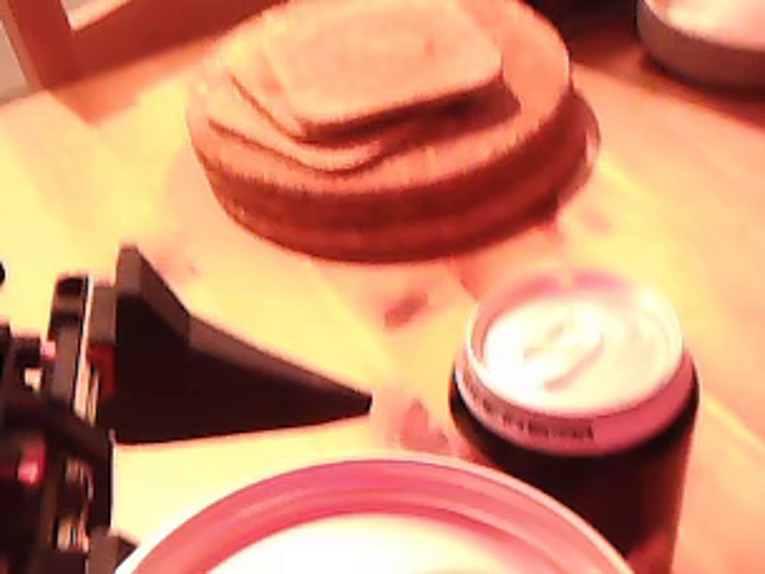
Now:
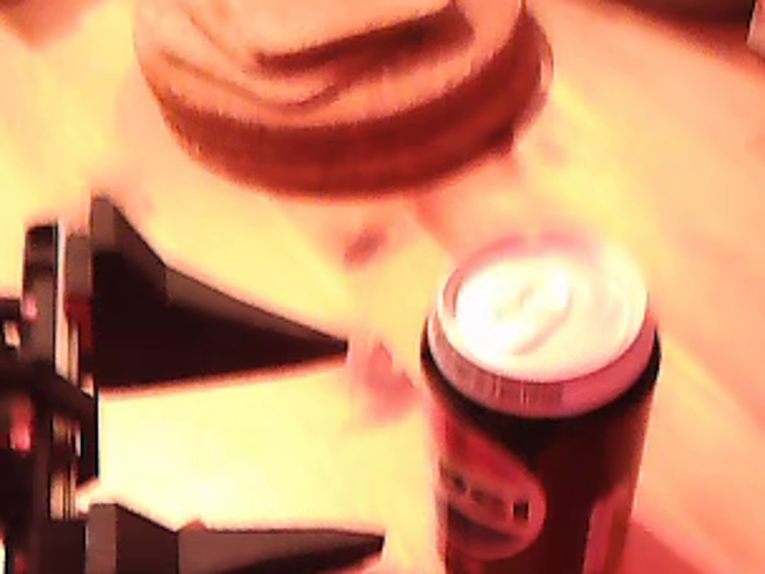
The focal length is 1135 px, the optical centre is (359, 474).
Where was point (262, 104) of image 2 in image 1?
[307, 171]
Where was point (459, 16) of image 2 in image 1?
[505, 90]
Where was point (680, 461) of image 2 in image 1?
[725, 524]
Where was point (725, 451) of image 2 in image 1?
out of view
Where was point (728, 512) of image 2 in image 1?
out of view
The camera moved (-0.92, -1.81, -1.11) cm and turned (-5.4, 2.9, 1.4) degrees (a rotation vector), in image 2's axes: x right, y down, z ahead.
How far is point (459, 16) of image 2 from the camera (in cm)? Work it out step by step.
In image 1: (505, 90)
Lens distortion: small
Corrected for the turn = (505, 90) rotated by (5.4, -2.9, -1.4) degrees = (440, -34)
Shift in y = -34 - 16 = -50 px
Pixels from centre = -34 - 474 = -508 px
Depth = (focal length · move down - pixels from centre · move ahead) / shift = (1135 · (-1.81) - (-508) · (-1.11)) / (-50) = (-2054.35 - 563.88) / (-50) = -2618.23 / (-50) = 52.4 cm
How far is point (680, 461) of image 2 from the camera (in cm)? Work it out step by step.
In image 1: (725, 524)
Lens distortion: small
Corrected for the turn = (725, 524) rotated by (5.4, -2.9, -1.4) degrees = (663, 409)
Shift in y = 409 - 461 = -52 px
Pixels from centre = 409 - 474 = -65 px
Depth = (focal length · move down - pixels from centre · move ahead) / shift = (1135 · (-1.81) - (-65) · (-1.11)) / (-52) = (-2054.35 - 72.15) / (-52) = -2126.5 / (-52) = 40.9 cm
